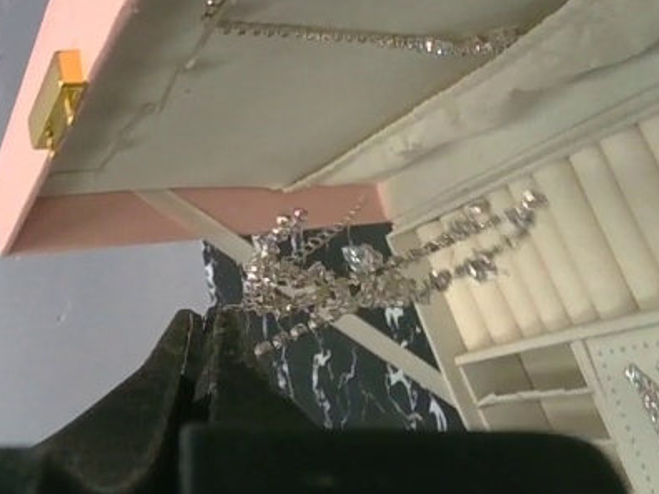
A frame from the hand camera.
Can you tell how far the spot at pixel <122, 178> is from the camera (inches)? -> ~9.5 in
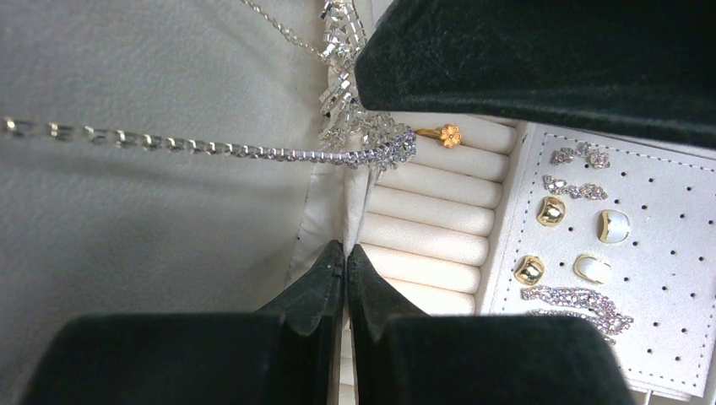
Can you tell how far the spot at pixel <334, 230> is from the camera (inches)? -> ~6.3 in
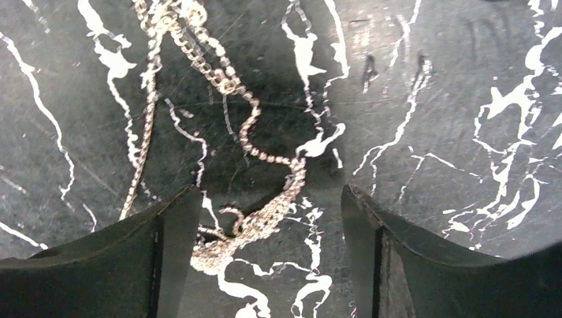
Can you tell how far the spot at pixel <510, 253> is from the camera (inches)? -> ~8.1 in
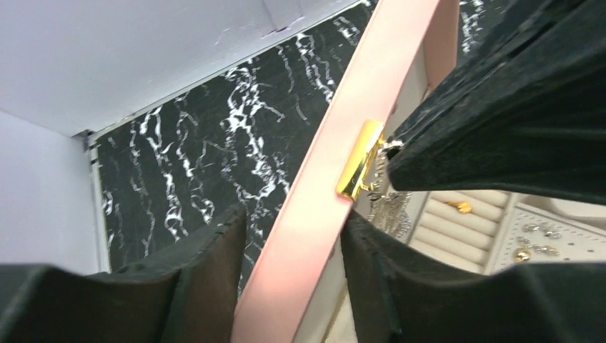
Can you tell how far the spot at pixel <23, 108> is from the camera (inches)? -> ~17.7 in
